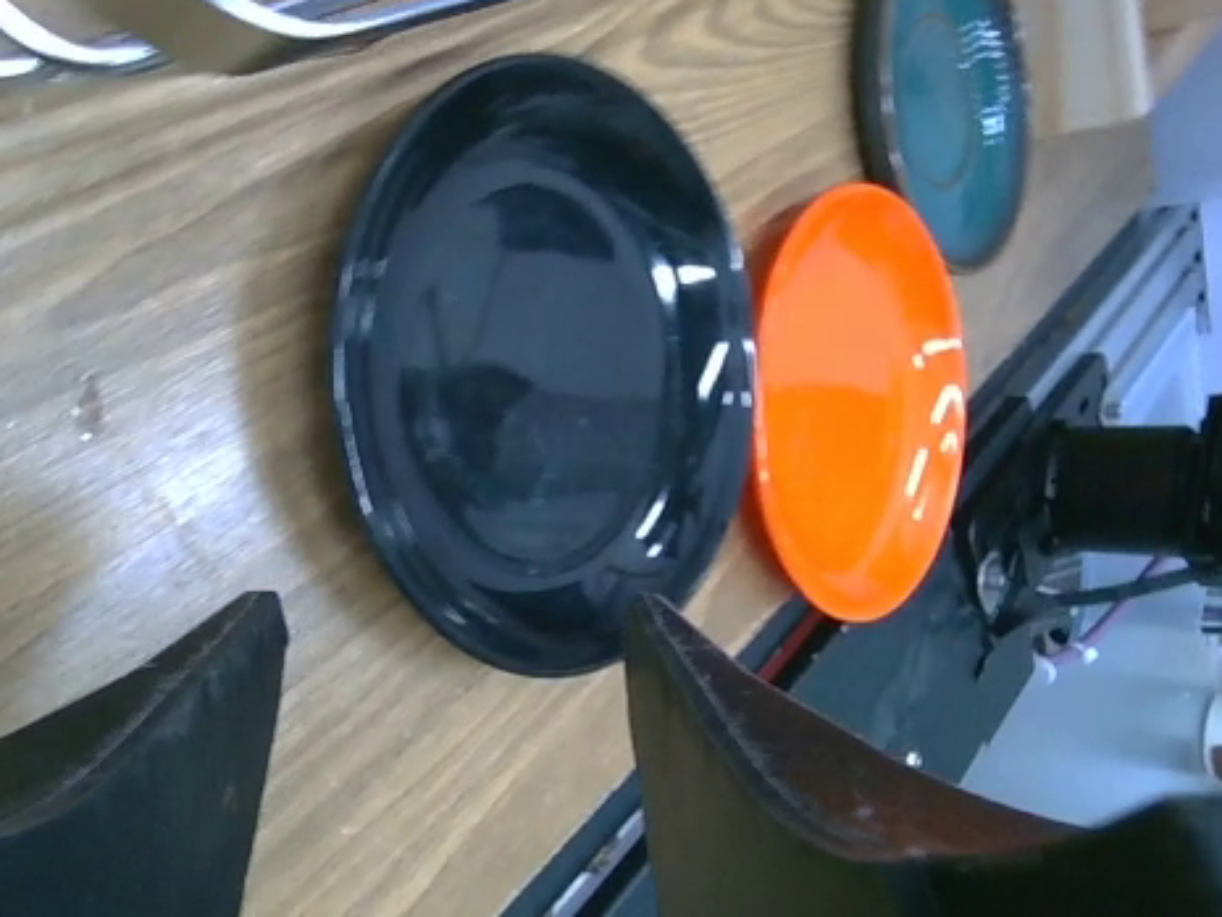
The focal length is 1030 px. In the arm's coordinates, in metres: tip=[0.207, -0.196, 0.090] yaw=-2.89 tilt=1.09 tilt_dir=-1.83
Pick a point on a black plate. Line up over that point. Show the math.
Black plate: at (545, 324)
Where the gripper would land: (198, 585)
Offset right in the picture ≈ 0.093 m
Offset up in the picture ≈ 0.062 m
Picture right, in the arm's axes = (cos(yaw), sin(yaw)) = (cos(-2.89), sin(-2.89)) = (-0.969, -0.249)
Picture up, in the arm's axes = (-sin(yaw), cos(yaw)) = (0.249, -0.969)
Move = offset right × picture right + offset up × picture up = 0.093 × (-0.969, -0.249) + 0.062 × (0.249, -0.969) = (-0.075, -0.083) m
New position = tip + move = (0.207, -0.196) + (-0.075, -0.083) = (0.132, -0.279) m
Distance to move = √((-0.075)² + (-0.083)²) = 0.112 m
Lined up before the move (within 0.02 m)? 0.112 ≥ 0.02, so no
